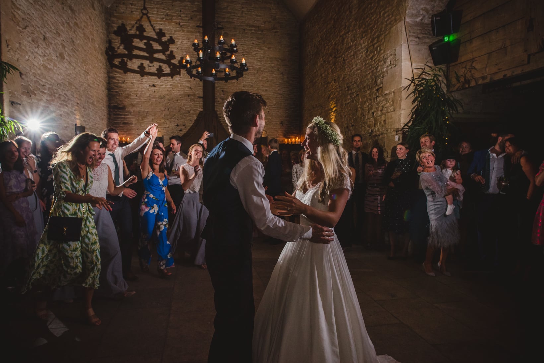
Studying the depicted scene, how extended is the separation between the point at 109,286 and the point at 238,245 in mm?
2043

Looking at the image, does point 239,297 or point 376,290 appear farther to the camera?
point 376,290

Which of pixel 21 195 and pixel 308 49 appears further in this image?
pixel 308 49

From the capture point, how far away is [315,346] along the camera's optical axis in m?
1.70

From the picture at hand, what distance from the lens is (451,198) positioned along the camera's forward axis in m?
3.84

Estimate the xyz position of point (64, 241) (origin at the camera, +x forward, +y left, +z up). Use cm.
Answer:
(247, 161, -47)

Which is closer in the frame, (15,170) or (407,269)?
(15,170)

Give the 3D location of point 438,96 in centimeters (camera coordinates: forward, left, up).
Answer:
(492, -258, 131)

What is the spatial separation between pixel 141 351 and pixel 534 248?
4.25 metres

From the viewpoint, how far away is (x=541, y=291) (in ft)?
11.1

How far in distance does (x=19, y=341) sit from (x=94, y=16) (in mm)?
9065

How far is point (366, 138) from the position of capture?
6801 mm

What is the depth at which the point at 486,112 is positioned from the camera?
5953 mm

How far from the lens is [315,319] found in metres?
1.75

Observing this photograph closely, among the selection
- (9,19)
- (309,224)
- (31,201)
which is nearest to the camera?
(309,224)

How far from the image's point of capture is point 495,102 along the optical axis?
5953 mm

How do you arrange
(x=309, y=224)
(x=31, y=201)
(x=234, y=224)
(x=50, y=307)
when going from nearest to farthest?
(x=234, y=224), (x=309, y=224), (x=50, y=307), (x=31, y=201)

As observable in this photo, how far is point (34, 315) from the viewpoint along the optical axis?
278 centimetres

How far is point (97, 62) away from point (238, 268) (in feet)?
31.5

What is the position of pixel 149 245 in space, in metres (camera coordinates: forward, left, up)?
(3.94, 1.53, -0.80)

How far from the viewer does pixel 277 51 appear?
1121 centimetres

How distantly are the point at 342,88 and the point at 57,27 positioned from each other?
6.38 meters

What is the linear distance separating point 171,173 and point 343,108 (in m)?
4.77
